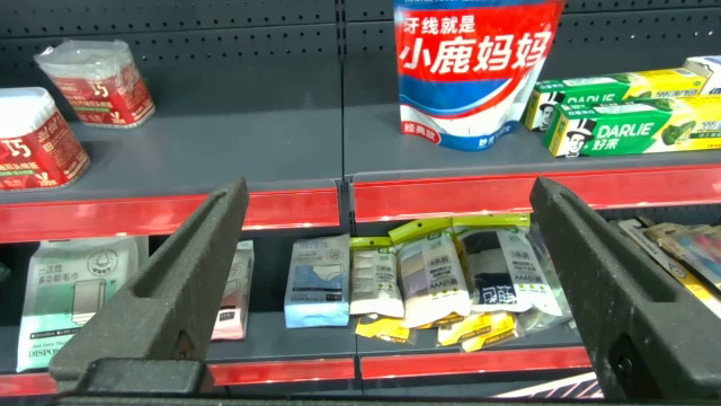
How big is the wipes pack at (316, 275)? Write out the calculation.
Actual size ~ 18.0 cm
Endpoints: (316, 326), (317, 238)
Size in pixels = sqrt((317 - 316)**2 + (326 - 238)**2) = 88 px
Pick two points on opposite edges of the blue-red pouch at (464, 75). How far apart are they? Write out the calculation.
Actual size ~ 13.0 cm
Endpoints: (399, 75), (537, 75)
Size in pixels = 537 - 399 = 138 px
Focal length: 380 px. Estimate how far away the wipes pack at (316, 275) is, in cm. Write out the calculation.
Depth = focal length * actual size / size in pixels = 380 * 18.0 / 88 = 77.7 cm
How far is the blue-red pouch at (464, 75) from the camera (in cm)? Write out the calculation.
Depth = focal length * actual size / size in pixels = 380 * 13.0 / 138 = 35.8 cm
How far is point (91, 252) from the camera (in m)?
0.704
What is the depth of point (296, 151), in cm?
40.9
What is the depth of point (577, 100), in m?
0.401
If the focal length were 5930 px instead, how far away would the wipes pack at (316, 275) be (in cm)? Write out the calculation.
Depth = focal length * actual size / size in pixels = 5930 * 18.0 / 88 = 1213.0 cm
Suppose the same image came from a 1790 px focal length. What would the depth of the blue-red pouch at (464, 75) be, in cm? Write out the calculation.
Depth = focal length * actual size / size in pixels = 1790 * 13.0 / 138 = 168.6 cm
